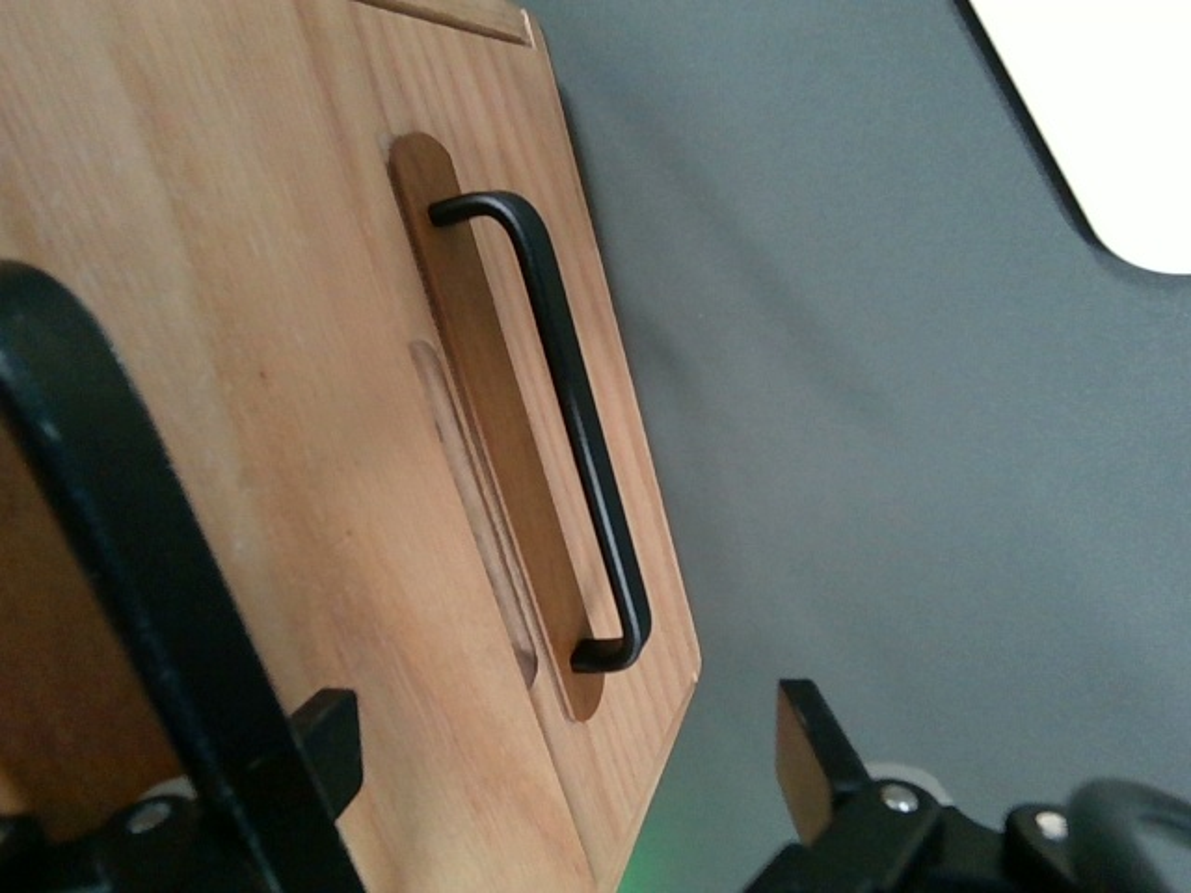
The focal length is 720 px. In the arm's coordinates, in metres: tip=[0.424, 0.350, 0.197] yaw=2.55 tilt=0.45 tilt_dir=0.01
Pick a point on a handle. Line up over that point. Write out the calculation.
Handle: pixel (598, 655)
Going straight down, the gripper lands at: (753, 400)
Offset right in the picture: about -0.026 m
Offset up in the picture: about -0.058 m
Picture right, in the arm's axes = (cos(yaw), sin(yaw)) = (cos(2.55), sin(2.55)) = (-0.830, 0.558)
Picture up, in the arm's axes = (-sin(yaw), cos(yaw)) = (-0.558, -0.830)
Move = offset right * picture right + offset up * picture up = -0.026 * (-0.830, 0.558) + (-0.058) * (-0.558, -0.830) = (0.054, 0.034) m
Goal = tip + move = (0.424, 0.350) + (0.054, 0.034) = (0.478, 0.384) m
Distance to move = sqrt(0.054^2 + 0.034^2) = 0.064 m
Lined up before the move (within 0.02 m)? 0.064 >= 0.02, so no
